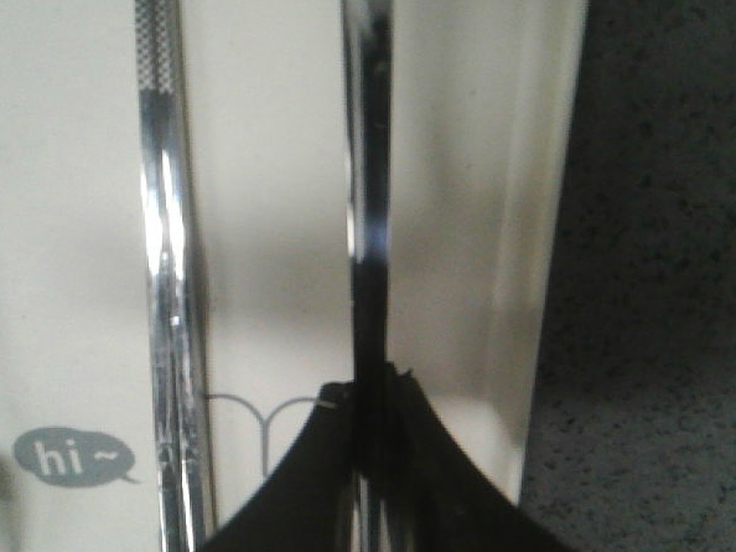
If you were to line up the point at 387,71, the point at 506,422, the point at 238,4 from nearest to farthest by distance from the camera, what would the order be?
1. the point at 387,71
2. the point at 238,4
3. the point at 506,422

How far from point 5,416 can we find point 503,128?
0.470ft

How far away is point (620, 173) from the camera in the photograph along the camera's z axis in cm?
13.6

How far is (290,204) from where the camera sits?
0.139 meters

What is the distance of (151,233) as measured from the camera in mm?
142

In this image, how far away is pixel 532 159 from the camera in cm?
13.3

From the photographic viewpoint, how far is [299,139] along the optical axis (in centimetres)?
13.4

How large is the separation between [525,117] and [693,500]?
10.8 cm

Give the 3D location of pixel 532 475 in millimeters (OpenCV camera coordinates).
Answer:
(42, 51, 160)

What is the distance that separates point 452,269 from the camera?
0.468ft

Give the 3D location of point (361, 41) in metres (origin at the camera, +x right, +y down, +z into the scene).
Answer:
(-0.001, -0.032, 0.084)

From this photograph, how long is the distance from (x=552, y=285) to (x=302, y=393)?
0.066 metres

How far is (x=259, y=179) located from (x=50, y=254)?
0.177ft

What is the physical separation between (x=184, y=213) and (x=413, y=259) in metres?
0.054

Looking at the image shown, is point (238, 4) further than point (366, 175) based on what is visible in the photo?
Yes

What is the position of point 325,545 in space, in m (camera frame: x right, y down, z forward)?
(-0.005, 0.029, 0.066)

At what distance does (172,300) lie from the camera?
0.147 metres

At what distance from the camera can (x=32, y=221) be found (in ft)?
0.467

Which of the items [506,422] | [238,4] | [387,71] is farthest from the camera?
[506,422]

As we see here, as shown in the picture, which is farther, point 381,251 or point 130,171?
point 130,171

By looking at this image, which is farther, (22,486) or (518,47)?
(22,486)

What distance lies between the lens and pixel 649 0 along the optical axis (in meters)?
0.125
